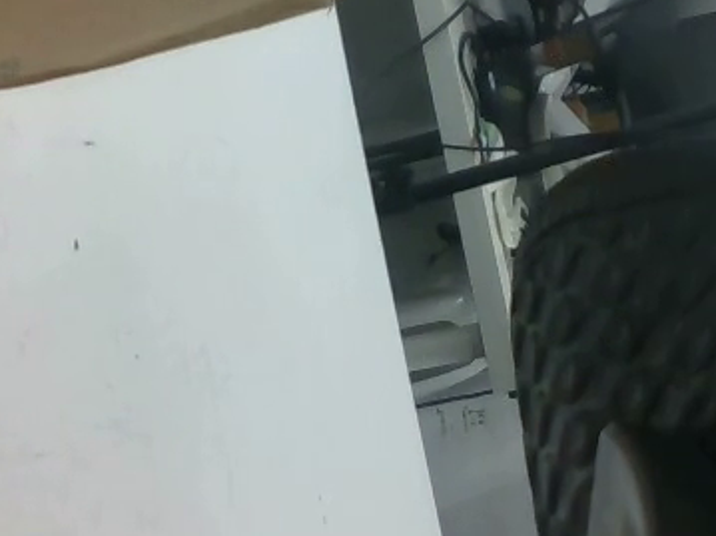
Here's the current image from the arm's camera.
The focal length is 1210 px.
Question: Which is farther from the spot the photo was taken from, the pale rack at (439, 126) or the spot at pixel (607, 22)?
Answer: spot at pixel (607, 22)

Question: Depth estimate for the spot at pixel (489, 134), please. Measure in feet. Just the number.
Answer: 4.8

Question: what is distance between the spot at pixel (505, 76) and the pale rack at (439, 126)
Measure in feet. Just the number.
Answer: 0.9

